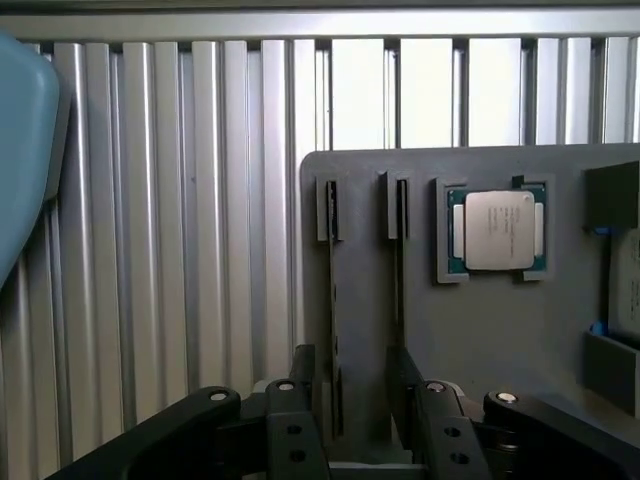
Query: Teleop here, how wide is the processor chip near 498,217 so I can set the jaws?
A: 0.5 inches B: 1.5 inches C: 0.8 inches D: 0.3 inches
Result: B
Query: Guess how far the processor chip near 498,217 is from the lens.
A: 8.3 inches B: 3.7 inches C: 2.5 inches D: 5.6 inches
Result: A
